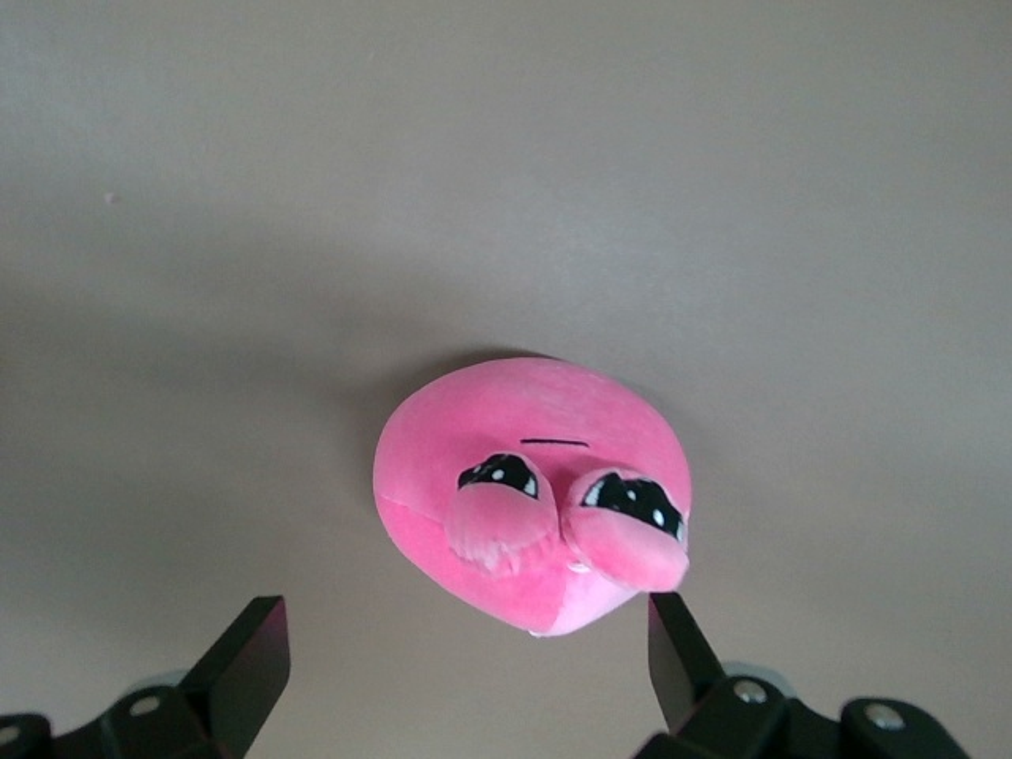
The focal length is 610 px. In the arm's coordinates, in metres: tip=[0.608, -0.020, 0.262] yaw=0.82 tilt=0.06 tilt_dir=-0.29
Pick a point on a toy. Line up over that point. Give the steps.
Toy: pixel (532, 486)
Going straight down, the gripper lands at: (475, 498)
Offset right in the image: about 0.023 m
Offset up in the image: about 0.002 m
Image right, in the arm's axes = (cos(yaw), sin(yaw)) = (cos(0.82), sin(0.82)) = (0.682, 0.731)
Image up, in the arm's axes = (-sin(yaw), cos(yaw)) = (-0.731, 0.682)
Move = offset right * image right + offset up * image up = 0.023 * (0.682, 0.731) + 0.002 * (-0.731, 0.682) = (0.014, 0.018) m
Target = tip + move = (0.608, -0.020) + (0.014, 0.018) = (0.622, -0.002) m
Distance to move = sqrt(0.014^2 + 0.018^2) = 0.023 m
Lined up before the move (within 0.02 m)? 0.023 >= 0.02, so no
